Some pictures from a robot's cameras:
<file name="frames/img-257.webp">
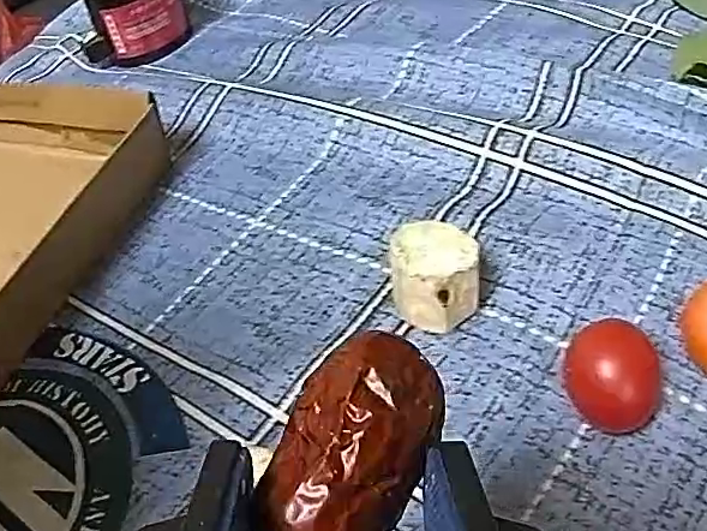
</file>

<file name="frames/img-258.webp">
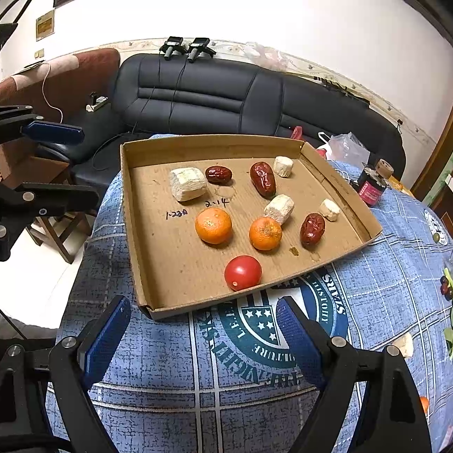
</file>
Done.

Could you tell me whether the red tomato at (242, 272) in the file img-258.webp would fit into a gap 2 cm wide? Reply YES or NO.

NO

